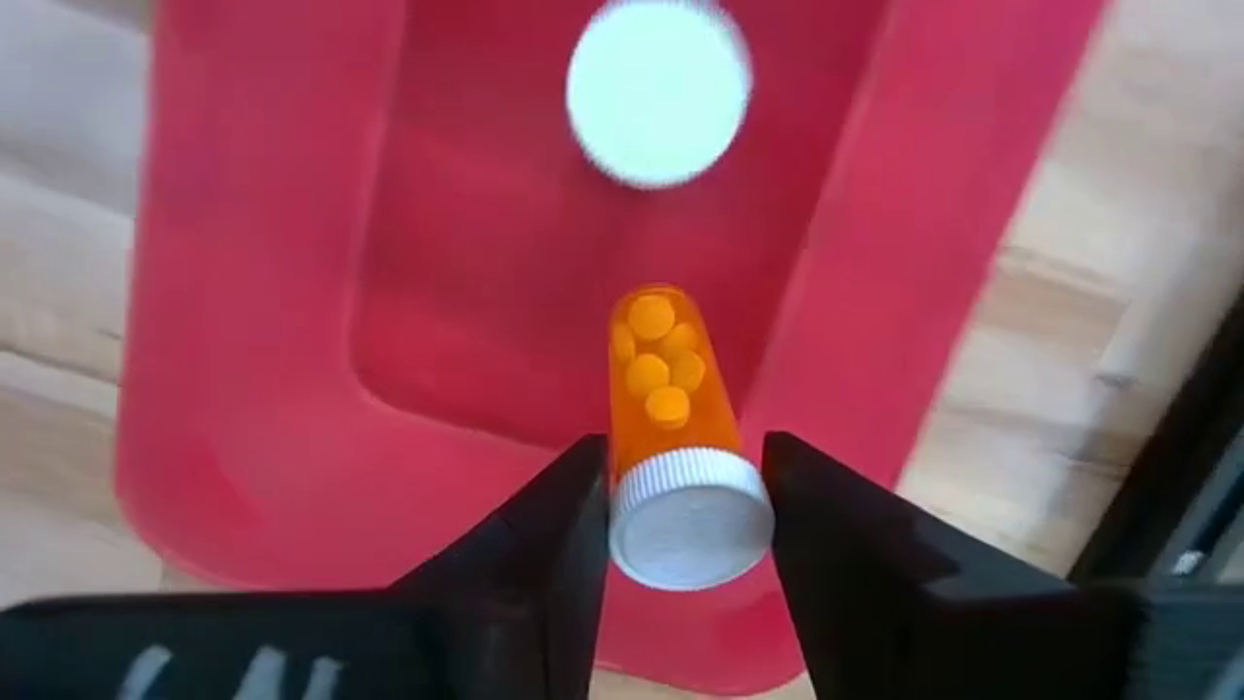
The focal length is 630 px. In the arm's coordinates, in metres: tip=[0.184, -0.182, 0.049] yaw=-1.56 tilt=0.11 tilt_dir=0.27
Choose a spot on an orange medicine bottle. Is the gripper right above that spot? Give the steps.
Orange medicine bottle: pixel (692, 514)
Where the gripper would land: (695, 456)
Error right in the picture: about -0.001 m
Error up in the picture: about -0.001 m
Picture right, in the arm's axes = (cos(yaw), sin(yaw)) = (cos(-1.56), sin(-1.56)) = (0.011, -1.000)
Picture up, in the arm's axes = (-sin(yaw), cos(yaw)) = (1.000, 0.011)
Move = error right * picture right + error up * picture up = -0.001 * (0.011, -1.000) + (-0.001) * (1.000, 0.011) = (-0.001, 0.001) m
Goal = tip + move = (0.184, -0.182) + (-0.001, 0.001) = (0.183, -0.181) m
Distance to move = sqrt((-0.001)^2 + 0.001^2) = 0.001 m
Lined up (within 0.02 m)? 0.001 < 0.02, so yes
